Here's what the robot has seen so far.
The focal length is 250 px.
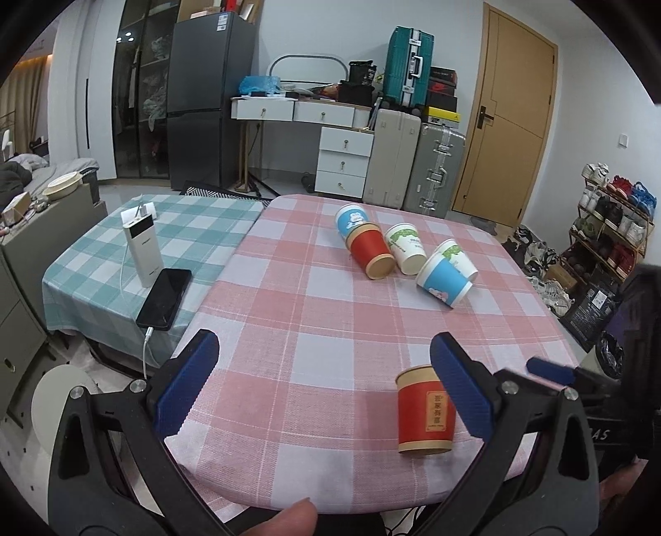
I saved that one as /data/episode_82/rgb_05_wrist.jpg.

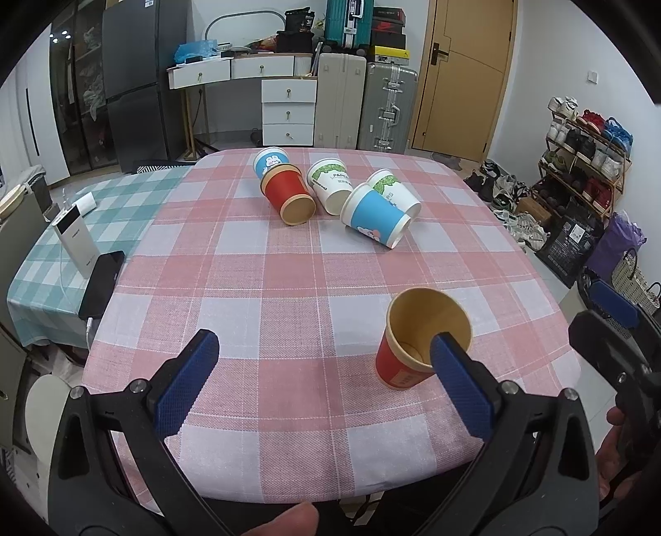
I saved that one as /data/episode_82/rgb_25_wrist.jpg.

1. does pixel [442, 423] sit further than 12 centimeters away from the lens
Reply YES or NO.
YES
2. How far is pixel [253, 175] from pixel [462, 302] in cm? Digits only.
45.8
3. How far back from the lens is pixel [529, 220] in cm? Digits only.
120.6
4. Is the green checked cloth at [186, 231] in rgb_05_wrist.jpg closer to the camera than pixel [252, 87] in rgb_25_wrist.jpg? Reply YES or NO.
YES
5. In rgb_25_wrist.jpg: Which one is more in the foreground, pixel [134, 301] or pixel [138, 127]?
pixel [134, 301]
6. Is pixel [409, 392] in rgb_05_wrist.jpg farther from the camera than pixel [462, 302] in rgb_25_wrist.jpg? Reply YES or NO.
NO
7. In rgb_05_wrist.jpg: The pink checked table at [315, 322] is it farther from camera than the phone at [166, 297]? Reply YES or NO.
NO
